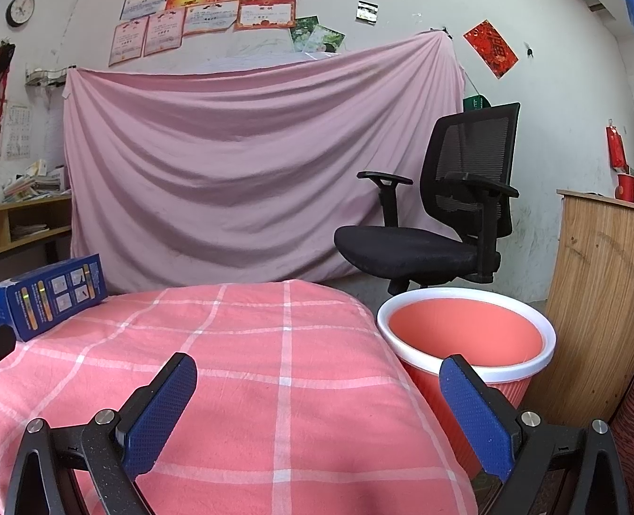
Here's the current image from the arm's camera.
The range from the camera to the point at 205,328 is 323 millimetres.
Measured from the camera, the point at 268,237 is 1156 millimetres away.
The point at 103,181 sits 972 millimetres from the camera.
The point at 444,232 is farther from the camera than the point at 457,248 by 472 millimetres.
